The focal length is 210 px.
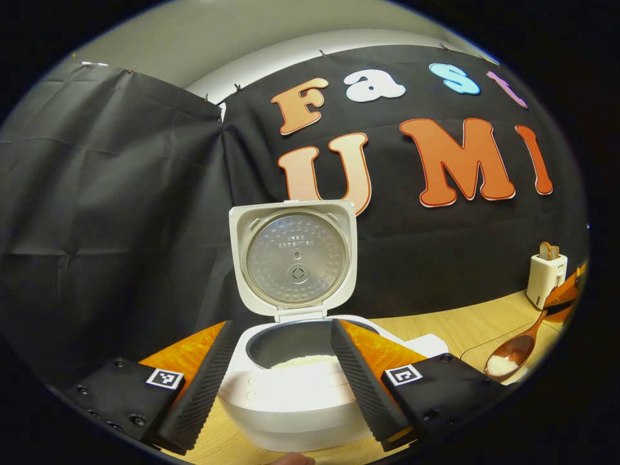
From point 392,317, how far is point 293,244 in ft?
1.686

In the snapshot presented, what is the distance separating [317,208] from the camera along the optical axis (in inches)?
15.25

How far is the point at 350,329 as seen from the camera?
130 mm

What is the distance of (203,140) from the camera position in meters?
0.795

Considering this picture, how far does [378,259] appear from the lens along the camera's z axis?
61.0 cm

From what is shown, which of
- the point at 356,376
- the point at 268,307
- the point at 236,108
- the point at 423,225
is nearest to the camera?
the point at 356,376

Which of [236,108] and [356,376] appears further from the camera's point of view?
[236,108]

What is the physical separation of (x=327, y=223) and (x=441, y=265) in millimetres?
427

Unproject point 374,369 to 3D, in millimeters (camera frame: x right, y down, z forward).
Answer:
(35, 76, 78)

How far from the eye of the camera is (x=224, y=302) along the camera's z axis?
67.6cm

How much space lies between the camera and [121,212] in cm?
42.2

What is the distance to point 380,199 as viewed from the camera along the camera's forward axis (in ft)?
1.907

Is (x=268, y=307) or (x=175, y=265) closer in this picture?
(x=268, y=307)

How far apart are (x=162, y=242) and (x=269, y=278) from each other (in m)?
0.444

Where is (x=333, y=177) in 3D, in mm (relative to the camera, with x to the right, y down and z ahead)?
(80, -201, 642)

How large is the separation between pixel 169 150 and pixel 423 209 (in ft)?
3.049

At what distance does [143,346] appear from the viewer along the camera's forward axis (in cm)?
38.8

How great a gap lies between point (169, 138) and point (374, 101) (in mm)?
816

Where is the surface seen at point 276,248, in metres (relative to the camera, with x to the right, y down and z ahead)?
(-0.061, 0.034, 0.378)

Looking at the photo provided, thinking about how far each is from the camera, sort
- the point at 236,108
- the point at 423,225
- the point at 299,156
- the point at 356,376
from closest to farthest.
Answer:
the point at 356,376 < the point at 423,225 < the point at 299,156 < the point at 236,108

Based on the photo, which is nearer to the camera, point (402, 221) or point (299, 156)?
point (402, 221)

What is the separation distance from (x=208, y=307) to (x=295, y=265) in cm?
47.5

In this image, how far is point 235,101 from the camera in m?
0.916
